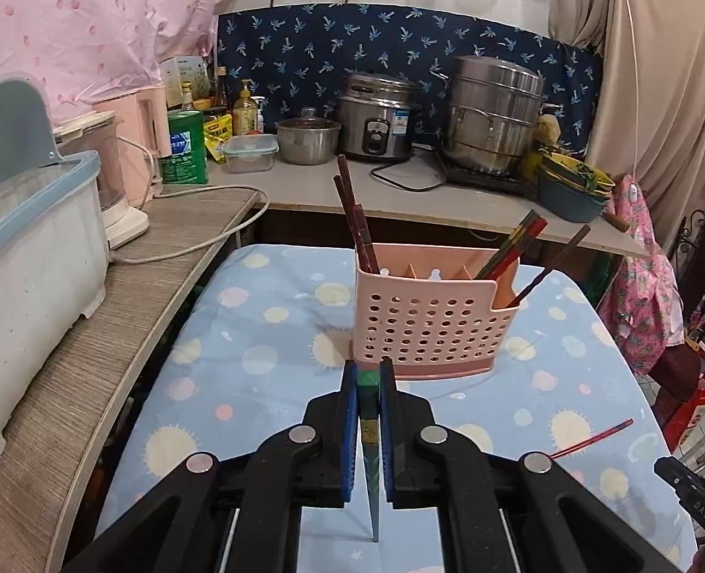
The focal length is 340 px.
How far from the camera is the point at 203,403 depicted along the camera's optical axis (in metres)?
0.340

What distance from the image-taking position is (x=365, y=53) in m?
0.952

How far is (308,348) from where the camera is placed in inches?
16.52

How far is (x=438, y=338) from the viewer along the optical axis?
35.2 cm

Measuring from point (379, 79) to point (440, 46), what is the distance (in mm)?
354

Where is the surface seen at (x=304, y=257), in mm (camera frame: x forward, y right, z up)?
(587, -84, 51)

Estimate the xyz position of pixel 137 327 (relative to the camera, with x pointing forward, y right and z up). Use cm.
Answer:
(33.7, -25.5, -4.9)

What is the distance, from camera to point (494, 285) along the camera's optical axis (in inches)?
12.27

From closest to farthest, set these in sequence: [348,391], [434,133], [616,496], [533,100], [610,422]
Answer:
[348,391]
[616,496]
[610,422]
[533,100]
[434,133]

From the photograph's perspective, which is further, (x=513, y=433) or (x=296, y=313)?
(x=296, y=313)

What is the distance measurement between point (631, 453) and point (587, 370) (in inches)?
5.86

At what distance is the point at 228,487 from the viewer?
0.221 feet

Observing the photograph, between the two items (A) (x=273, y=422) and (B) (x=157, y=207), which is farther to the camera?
(B) (x=157, y=207)

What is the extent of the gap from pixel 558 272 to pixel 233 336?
0.625 meters

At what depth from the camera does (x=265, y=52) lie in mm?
970

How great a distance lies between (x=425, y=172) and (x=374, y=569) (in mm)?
940

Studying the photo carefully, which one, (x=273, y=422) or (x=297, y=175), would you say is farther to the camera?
(x=297, y=175)

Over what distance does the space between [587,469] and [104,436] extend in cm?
51.3

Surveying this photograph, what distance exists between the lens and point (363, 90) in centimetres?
82.2

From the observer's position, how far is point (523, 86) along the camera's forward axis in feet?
2.194

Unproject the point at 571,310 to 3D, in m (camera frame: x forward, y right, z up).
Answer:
(0.505, 0.389, -0.044)

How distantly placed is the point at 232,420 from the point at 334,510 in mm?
145

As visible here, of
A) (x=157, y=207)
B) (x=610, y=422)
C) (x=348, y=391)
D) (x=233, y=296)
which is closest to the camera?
(x=348, y=391)
